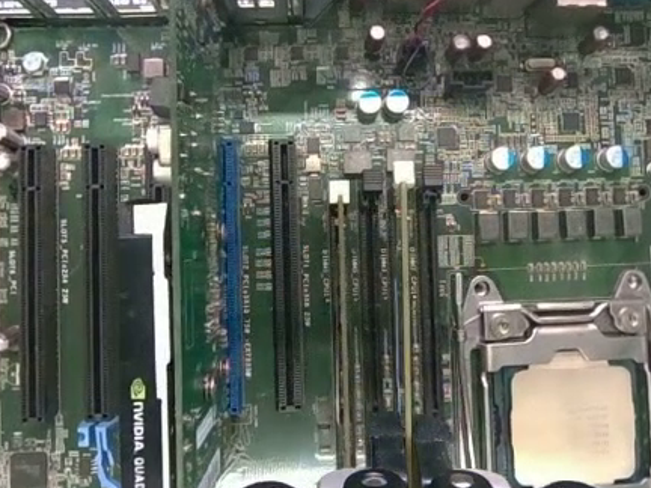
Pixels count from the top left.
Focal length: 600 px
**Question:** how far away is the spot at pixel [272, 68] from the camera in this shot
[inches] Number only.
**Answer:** 8.2

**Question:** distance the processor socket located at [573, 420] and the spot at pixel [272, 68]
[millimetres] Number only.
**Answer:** 159

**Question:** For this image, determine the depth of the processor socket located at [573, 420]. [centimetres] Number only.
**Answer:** 20.0

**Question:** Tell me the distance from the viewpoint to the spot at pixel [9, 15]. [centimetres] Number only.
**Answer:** 20.1

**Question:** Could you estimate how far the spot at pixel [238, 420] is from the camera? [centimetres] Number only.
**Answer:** 20.7

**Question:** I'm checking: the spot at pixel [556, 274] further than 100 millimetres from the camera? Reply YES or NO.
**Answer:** YES.

